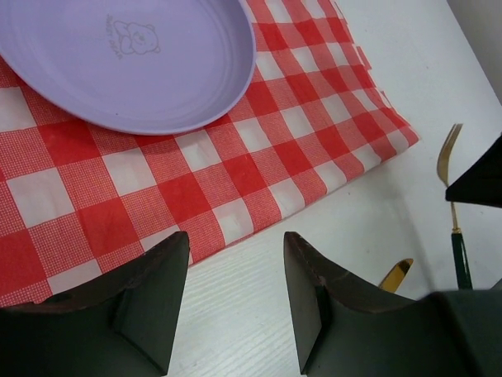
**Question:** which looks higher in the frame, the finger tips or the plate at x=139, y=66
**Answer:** The plate at x=139, y=66.

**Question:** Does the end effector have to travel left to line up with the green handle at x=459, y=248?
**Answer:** No.

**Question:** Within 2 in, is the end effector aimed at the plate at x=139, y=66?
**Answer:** No.

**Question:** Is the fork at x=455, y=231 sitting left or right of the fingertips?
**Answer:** Right.

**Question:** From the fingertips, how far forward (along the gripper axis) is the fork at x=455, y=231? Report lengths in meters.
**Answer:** 0.105 m.

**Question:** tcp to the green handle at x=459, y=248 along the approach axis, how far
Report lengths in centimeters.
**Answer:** 8.9 cm.

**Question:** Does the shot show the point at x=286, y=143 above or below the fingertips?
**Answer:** Above.

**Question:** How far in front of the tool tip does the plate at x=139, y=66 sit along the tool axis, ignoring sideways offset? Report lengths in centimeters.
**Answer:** 16.4 cm.

